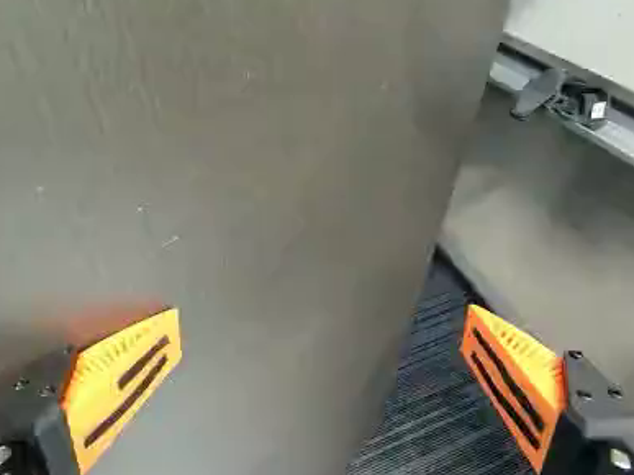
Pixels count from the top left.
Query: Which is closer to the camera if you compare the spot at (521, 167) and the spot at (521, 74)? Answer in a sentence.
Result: Comparing the spot at (521, 167) with the spot at (521, 74), the nearer to the camera is the spot at (521, 74).
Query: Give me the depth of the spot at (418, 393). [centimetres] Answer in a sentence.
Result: Judging by eye, the spot at (418, 393) is 101 centimeters from the camera.
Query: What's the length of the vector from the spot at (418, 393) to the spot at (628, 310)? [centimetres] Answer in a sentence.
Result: In the real scene, the spot at (418, 393) and the spot at (628, 310) are separated by 51 centimeters, point to point.
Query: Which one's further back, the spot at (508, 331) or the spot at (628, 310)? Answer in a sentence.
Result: Measured from the camera, the farther of the spot at (508, 331) and the spot at (628, 310) is the spot at (628, 310).
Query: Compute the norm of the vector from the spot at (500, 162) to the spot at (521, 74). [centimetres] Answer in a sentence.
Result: A string stretched from the spot at (500, 162) to the spot at (521, 74) would measure 39 centimeters.
